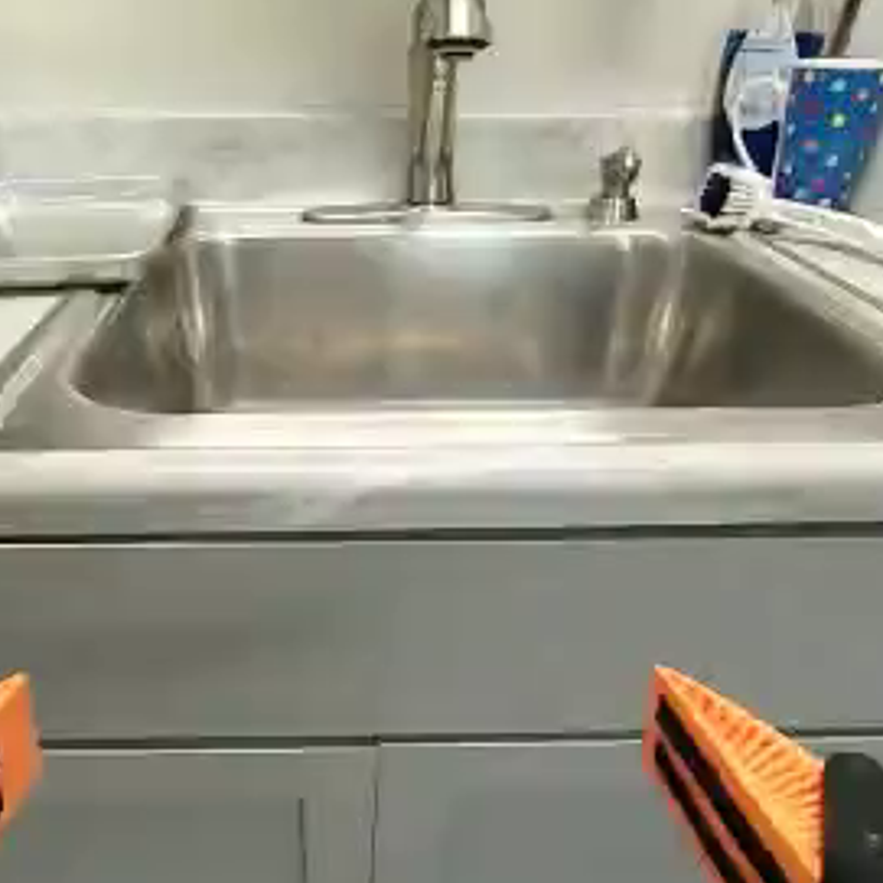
Prompt: Can I get the width of the blue dotted cup? No need to be exact.
Response: 8 cm.

Prompt: Camera distance of the blue dotted cup? No need to be exact.
Response: 69 cm.

